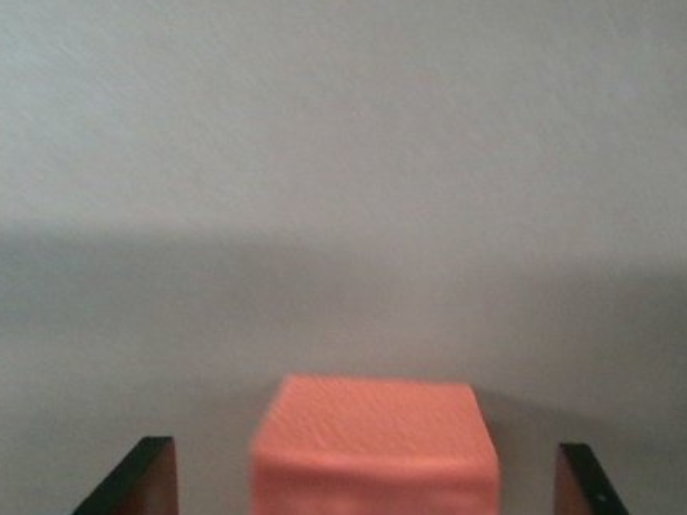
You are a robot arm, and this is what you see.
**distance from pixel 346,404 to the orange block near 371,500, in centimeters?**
4.0 cm.

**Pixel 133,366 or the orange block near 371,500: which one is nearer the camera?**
The orange block near 371,500.

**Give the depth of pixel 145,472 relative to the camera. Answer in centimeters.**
14.0 cm.

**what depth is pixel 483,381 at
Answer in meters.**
0.209 m.

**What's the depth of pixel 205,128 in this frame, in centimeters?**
20.7 cm.

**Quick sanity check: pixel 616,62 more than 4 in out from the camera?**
Yes.

